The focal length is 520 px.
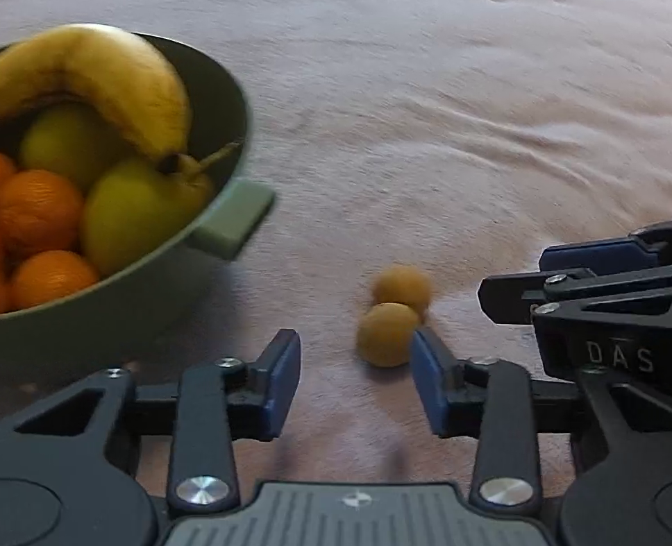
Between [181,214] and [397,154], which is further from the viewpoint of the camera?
[397,154]

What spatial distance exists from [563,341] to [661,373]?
0.030m

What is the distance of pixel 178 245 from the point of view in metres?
0.152

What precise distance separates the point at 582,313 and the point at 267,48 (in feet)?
1.118

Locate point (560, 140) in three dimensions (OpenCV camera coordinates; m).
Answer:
(0.155, -0.089, 0.326)

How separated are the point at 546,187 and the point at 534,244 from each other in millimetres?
51

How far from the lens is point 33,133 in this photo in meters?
0.217

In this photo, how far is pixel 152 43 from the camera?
241 mm

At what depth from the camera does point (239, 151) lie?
0.624 feet

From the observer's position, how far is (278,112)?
323 millimetres

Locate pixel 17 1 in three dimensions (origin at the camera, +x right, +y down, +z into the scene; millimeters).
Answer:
(-358, -287, 435)

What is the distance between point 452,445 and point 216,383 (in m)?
0.125

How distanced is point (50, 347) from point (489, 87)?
0.342 meters

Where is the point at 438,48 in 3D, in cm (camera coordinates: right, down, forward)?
(8.5, -18.6, 40.0)

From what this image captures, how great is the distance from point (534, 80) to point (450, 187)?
0.170m

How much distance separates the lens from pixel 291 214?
0.267 meters

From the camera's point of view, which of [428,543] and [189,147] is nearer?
[428,543]

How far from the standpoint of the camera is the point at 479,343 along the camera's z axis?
225 mm

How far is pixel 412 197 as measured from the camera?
28.1 centimetres

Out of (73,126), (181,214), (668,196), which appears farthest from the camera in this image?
(668,196)

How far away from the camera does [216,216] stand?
0.158 m

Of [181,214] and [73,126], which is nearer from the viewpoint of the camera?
[181,214]

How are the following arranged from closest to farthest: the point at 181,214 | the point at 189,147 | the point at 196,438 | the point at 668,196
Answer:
the point at 196,438 < the point at 181,214 < the point at 189,147 < the point at 668,196
